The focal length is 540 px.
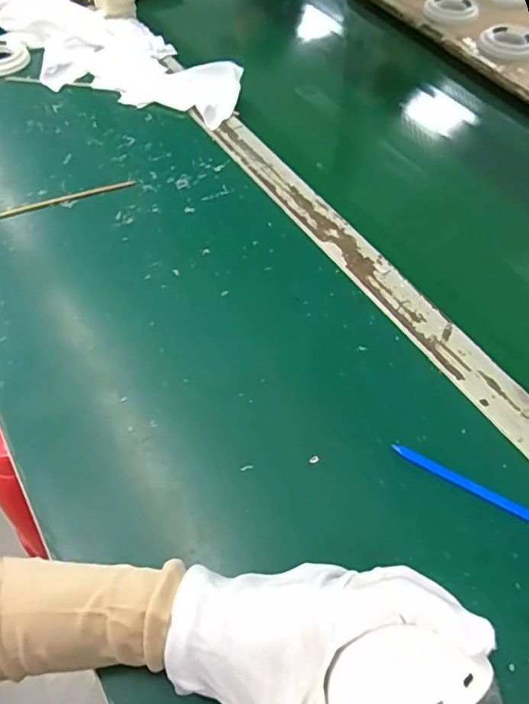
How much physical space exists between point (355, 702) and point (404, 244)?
3.964 feet

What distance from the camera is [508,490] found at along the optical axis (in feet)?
1.163

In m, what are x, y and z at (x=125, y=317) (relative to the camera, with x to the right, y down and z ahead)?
(-0.114, -0.028, 0.441)

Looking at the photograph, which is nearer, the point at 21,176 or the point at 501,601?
the point at 501,601

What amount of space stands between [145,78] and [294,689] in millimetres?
678

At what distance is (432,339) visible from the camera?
43.2 cm

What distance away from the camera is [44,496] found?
0.340 m

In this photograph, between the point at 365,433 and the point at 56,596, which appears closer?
the point at 56,596

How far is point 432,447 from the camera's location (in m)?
0.374

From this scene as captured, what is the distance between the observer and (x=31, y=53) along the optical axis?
2.311 feet

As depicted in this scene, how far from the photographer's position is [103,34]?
72.9 cm

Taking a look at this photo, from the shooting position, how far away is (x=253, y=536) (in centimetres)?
32.9

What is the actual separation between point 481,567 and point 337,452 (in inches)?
4.44

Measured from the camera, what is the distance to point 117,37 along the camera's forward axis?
2.400 ft

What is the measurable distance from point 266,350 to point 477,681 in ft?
0.860

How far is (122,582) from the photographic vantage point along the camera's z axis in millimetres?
266

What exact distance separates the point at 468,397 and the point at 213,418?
0.190 metres

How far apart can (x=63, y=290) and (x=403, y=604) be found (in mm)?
364

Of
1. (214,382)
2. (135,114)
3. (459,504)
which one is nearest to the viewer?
(459,504)

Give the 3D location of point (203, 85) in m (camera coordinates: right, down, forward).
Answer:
(-0.071, -0.309, 0.635)

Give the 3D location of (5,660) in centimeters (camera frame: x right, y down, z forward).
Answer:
(-12.9, 15.4, 25.9)

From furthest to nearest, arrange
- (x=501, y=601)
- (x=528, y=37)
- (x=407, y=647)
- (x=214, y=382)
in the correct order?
(x=528, y=37)
(x=214, y=382)
(x=501, y=601)
(x=407, y=647)

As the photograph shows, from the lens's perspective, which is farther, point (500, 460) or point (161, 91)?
point (161, 91)
